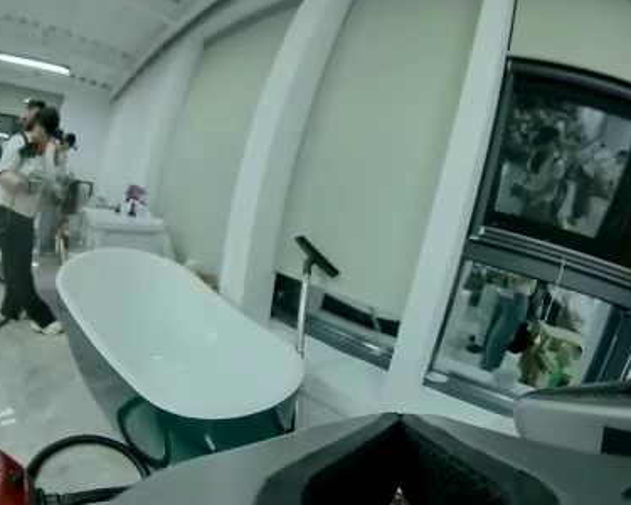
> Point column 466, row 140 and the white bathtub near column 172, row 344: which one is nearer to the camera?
Going with point column 466, row 140.
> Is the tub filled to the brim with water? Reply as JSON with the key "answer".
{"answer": "no"}
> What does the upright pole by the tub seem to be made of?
It seems to be made of shiny metal.
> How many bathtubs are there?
Just one.
